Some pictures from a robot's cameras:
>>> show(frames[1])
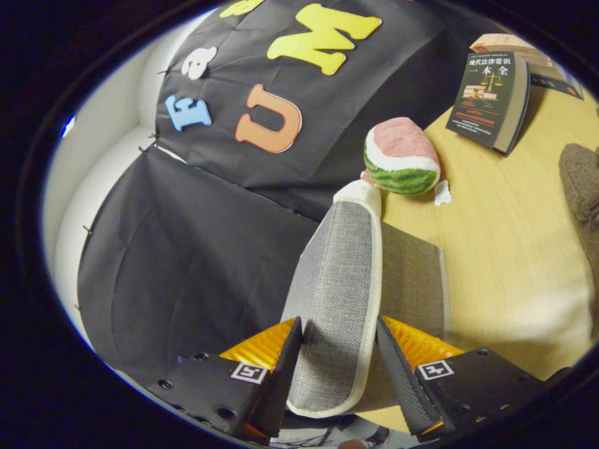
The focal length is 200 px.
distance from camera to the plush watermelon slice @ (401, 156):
30.8cm.
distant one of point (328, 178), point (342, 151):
Point (328, 178).
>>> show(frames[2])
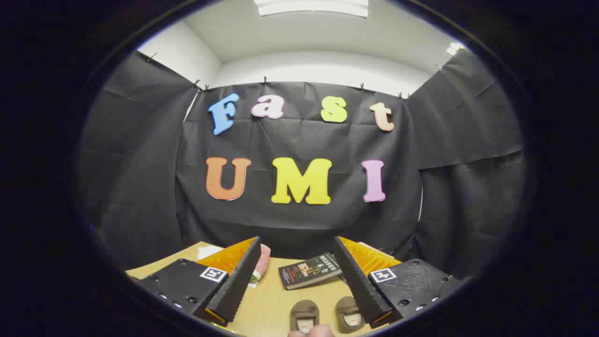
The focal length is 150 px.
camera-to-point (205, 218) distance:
79.9cm.
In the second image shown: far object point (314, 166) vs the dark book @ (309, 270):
Point (314, 166).
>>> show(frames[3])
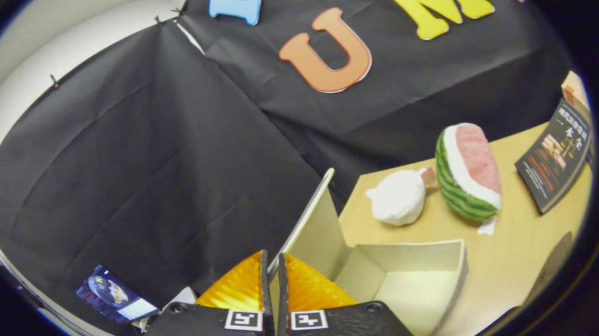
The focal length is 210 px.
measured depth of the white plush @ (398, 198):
47.7cm.
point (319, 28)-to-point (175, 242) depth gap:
17.5cm.
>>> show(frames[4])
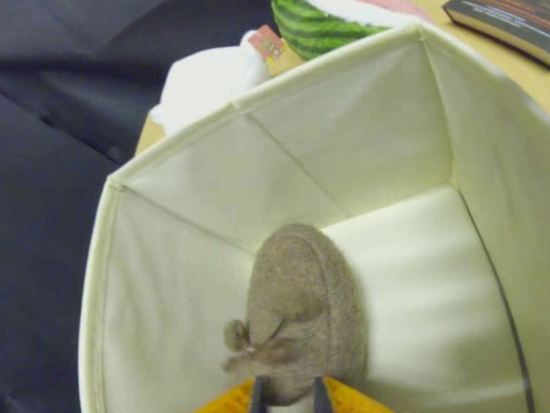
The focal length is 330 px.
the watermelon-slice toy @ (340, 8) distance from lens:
24.5cm.
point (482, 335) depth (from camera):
15.7cm.
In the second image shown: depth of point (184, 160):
85.1cm.
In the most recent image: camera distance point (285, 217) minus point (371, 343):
3.9cm.
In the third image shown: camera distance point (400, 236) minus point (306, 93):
-33.0cm.
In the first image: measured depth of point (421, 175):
29.1cm.
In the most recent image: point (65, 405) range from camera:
49.1cm.
